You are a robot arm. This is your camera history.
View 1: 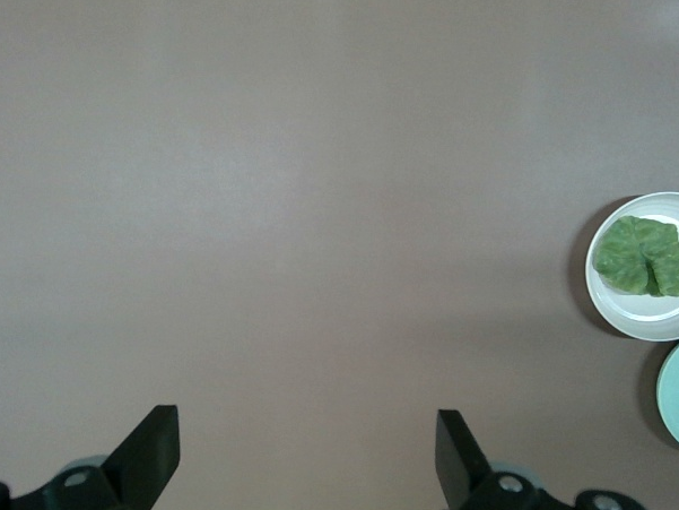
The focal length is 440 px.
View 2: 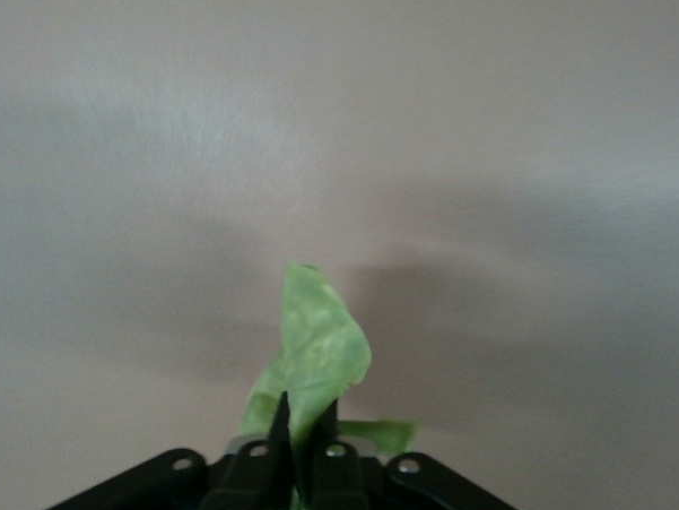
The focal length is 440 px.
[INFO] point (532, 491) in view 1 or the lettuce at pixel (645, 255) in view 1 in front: Point (532, 491) in view 1
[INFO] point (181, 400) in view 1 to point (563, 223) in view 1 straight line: 60.7cm
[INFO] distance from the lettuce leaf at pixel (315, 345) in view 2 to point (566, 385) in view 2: 17.2cm
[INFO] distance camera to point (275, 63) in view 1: 60.8cm
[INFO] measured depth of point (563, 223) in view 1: 60.3cm
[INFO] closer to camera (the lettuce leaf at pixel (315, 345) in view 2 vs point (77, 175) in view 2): The lettuce leaf at pixel (315, 345) in view 2
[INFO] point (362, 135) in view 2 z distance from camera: 23.4cm
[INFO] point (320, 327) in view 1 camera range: 63.0cm
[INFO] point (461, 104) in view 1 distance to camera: 59.9cm
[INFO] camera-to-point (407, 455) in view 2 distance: 11.3cm
